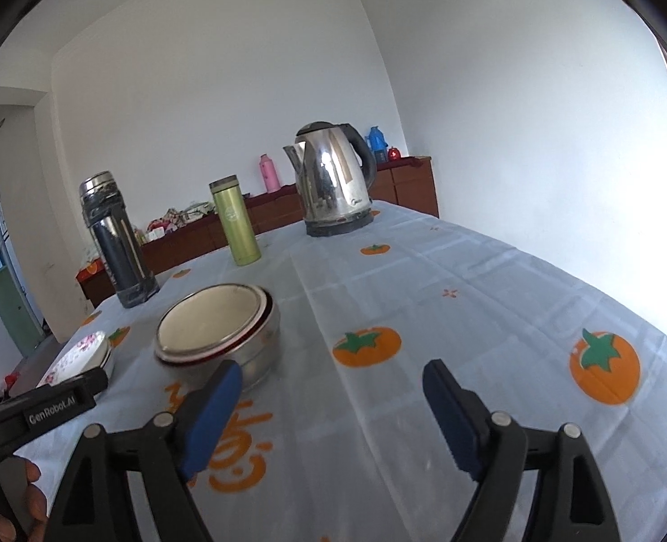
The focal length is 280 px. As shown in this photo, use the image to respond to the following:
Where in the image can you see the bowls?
[220,329]

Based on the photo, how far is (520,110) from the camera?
111.8 centimetres

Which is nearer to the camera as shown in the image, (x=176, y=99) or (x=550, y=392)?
(x=550, y=392)

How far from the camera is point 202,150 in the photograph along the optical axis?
222.8 cm

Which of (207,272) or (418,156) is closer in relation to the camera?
(207,272)

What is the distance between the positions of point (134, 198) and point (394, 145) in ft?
8.893

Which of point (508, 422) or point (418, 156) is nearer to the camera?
point (508, 422)

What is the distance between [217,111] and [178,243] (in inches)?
51.21

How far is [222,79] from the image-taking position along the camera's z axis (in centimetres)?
202.3

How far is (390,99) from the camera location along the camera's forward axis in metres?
2.410

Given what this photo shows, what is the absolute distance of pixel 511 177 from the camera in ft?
4.718

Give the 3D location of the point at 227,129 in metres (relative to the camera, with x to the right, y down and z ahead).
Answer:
(-0.988, -1.348, 2.219)

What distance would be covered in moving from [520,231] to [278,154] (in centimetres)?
212.8

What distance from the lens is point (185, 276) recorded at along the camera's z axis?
61.2 centimetres

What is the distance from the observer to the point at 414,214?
600 mm

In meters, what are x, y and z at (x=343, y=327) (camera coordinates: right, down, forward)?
(0.011, 0.058, 0.282)

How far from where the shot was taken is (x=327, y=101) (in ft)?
7.596

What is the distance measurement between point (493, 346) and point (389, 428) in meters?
0.114
